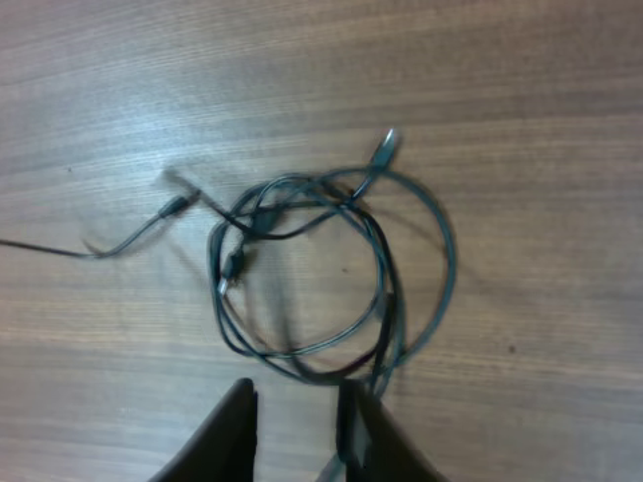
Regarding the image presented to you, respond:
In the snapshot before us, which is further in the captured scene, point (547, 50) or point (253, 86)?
point (253, 86)

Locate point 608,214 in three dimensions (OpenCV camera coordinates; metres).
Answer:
(0.156, -0.014, 0.241)

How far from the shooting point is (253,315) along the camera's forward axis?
299 millimetres

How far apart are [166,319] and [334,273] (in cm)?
13.2

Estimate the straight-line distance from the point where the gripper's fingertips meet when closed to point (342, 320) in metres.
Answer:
0.191

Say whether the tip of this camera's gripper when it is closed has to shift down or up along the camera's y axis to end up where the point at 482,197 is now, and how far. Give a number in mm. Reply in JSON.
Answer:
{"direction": "up", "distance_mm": 60}

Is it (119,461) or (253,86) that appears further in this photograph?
(119,461)

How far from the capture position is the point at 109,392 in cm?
33.7

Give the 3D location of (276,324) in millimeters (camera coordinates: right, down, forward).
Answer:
(-31, 57, 296)

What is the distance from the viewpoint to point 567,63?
0.776 feet

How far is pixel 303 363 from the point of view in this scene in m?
0.295

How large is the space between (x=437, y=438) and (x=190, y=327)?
0.183m

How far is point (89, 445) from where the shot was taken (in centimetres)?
34.9

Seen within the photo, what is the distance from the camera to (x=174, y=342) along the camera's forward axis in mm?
317

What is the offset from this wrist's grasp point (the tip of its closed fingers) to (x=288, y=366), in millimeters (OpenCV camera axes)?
(-19, 51, 203)

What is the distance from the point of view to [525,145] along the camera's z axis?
0.808ft

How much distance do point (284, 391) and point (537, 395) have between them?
160 mm

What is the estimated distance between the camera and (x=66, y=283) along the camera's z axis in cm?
33.3

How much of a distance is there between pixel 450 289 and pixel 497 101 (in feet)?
0.366

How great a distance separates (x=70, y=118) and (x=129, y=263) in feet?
0.382

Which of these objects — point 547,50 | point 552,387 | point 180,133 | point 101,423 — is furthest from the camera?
point 101,423

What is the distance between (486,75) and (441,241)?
0.319ft

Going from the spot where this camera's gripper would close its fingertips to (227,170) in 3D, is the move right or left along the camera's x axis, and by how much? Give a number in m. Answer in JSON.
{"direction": "left", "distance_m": 0.060}

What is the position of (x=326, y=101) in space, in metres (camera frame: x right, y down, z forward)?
(0.003, -0.087, 0.269)

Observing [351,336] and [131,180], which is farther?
[131,180]

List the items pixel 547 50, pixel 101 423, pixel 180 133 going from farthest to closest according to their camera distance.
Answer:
pixel 101 423
pixel 180 133
pixel 547 50

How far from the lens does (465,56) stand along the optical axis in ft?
0.812
